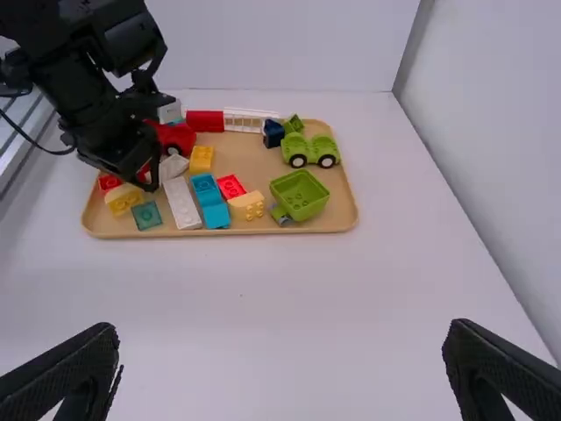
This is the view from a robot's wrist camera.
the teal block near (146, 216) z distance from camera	46.3 cm
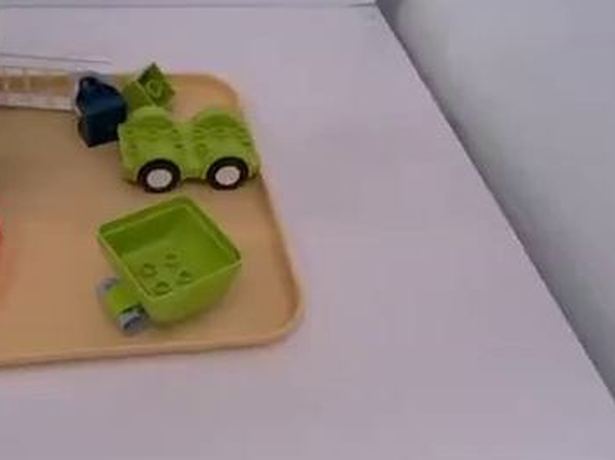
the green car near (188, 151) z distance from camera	48.0 cm
